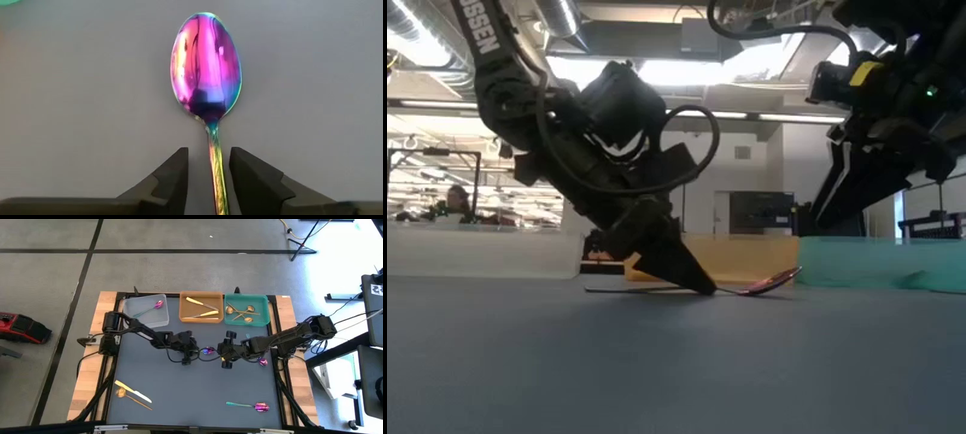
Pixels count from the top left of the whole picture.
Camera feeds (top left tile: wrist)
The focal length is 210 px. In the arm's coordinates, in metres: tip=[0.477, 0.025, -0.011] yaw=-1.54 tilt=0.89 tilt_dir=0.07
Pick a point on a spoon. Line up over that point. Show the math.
Spoon: pixel (207, 67)
Where the gripper would land: (208, 155)
Error right in the image ≈ 0.000 m
Error up in the image ≈ 0.038 m
Image right, in the arm's axes = (cos(yaw), sin(yaw)) = (cos(-1.54), sin(-1.54)) = (0.031, -1.000)
Image up, in the arm's axes = (-sin(yaw), cos(yaw)) = (1.000, 0.031)
Move = error right × image right + error up × image up = 0.000 × (0.031, -1.000) + 0.038 × (1.000, 0.031) = (0.038, 0.001) m
New position = tip + move = (0.477, 0.025) + (0.038, 0.001) = (0.515, 0.026) m
Distance to move = √(0.038² + 0.001²) = 0.038 m
Lined up before moving (within 0.02 m)? 0.038 ≥ 0.02, so no
